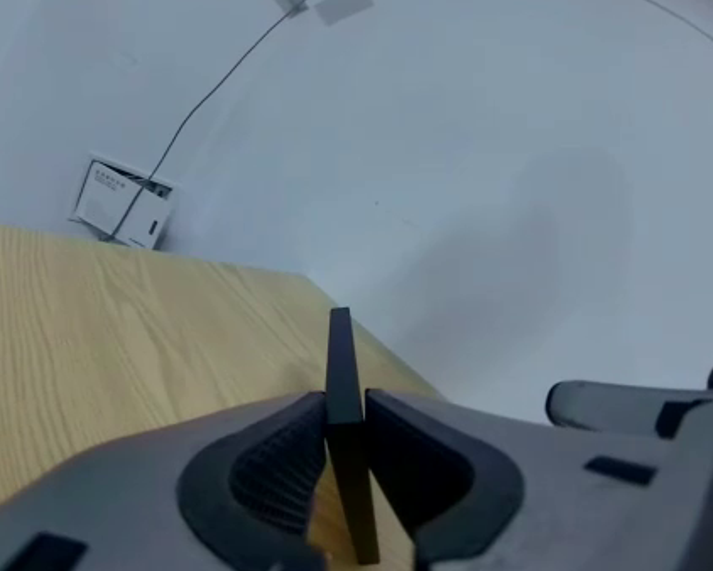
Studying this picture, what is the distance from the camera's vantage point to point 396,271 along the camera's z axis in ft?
1.806

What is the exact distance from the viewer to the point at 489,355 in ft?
1.570

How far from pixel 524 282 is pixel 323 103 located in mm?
686

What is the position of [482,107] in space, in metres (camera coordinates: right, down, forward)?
(0.299, -0.405, 0.476)

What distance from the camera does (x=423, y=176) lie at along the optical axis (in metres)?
0.528

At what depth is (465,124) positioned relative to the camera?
492 millimetres

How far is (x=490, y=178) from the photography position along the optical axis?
0.477 metres

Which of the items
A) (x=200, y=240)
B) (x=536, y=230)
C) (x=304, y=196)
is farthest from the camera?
(x=200, y=240)

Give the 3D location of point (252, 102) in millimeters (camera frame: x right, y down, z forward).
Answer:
(-348, -617, 690)

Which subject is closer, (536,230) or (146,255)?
(146,255)

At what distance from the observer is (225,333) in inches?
10.37

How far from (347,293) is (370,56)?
2.240ft

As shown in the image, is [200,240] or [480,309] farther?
[200,240]

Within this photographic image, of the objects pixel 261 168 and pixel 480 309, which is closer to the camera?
pixel 480 309

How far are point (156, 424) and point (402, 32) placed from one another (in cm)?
96.4

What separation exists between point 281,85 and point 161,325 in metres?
0.844

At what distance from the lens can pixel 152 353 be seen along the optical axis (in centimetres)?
17.4

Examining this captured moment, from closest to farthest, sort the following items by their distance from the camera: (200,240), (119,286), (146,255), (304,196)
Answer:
1. (119,286)
2. (146,255)
3. (304,196)
4. (200,240)

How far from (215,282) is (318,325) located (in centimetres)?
18.4

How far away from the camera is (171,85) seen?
0.497 meters

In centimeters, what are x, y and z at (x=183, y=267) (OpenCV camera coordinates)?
(-23.9, -2.1, 30.8)

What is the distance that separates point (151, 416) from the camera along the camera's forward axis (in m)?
0.133

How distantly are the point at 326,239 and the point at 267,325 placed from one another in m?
0.324
